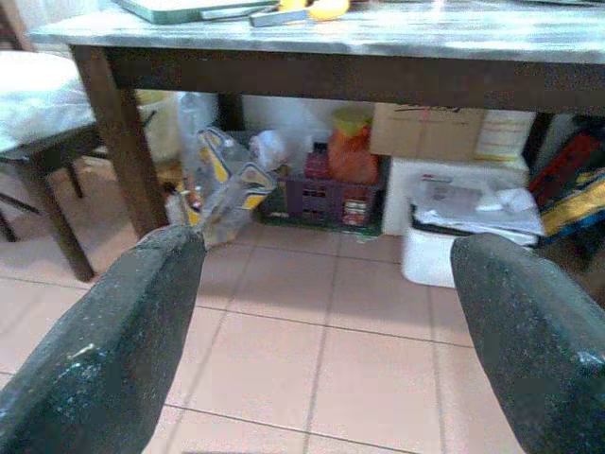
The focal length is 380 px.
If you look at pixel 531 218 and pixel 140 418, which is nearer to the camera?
pixel 140 418

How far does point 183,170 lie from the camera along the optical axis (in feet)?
4.186

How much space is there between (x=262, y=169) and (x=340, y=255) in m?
0.362

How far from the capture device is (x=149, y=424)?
74 millimetres

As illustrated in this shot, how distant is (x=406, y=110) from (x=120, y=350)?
1.074 meters

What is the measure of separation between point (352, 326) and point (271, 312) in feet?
0.714

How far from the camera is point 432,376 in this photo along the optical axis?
89.2 centimetres

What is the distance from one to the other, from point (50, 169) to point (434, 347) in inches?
41.54

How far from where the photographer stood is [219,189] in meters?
1.114

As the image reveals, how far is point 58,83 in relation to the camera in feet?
3.185

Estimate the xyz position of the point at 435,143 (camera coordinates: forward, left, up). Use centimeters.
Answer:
(108.0, -37.5, 21.6)

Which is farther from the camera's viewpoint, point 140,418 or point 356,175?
point 356,175

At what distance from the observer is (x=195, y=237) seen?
0.300ft

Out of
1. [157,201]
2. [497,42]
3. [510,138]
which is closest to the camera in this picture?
[497,42]

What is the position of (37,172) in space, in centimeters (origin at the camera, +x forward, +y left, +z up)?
(94.2, 64.6, 11.6)

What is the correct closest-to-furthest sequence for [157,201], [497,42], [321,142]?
[497,42] → [157,201] → [321,142]

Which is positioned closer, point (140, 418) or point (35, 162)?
point (140, 418)

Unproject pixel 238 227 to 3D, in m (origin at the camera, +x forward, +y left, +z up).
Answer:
(1.231, 0.200, -0.023)

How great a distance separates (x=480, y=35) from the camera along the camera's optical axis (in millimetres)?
590

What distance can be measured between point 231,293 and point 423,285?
549 millimetres

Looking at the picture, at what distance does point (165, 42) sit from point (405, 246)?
768 mm

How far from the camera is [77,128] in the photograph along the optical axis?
1029mm

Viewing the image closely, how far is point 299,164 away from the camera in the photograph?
4.301 feet
